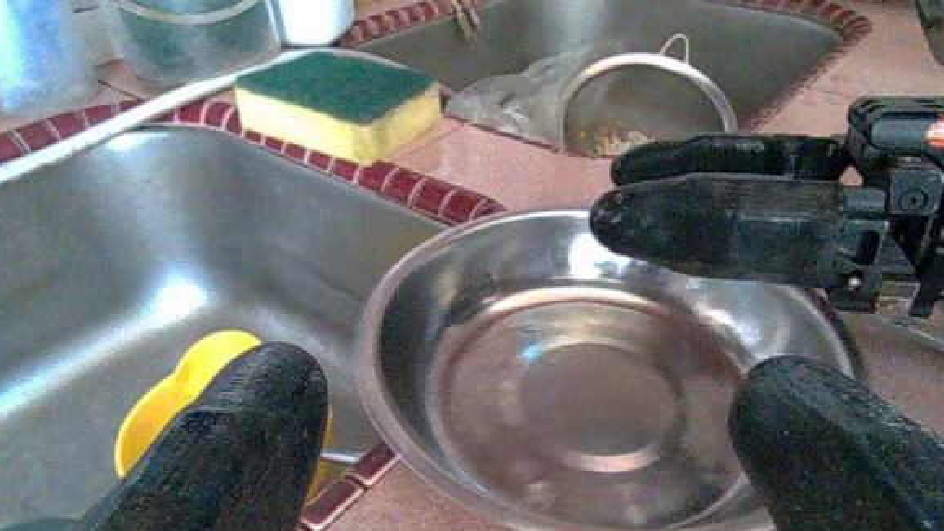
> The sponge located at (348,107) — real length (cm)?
10.6 centimetres
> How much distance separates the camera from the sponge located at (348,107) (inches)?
13.5 inches
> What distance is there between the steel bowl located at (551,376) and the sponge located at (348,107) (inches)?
8.0 inches
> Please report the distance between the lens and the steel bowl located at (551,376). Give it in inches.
8.7 inches
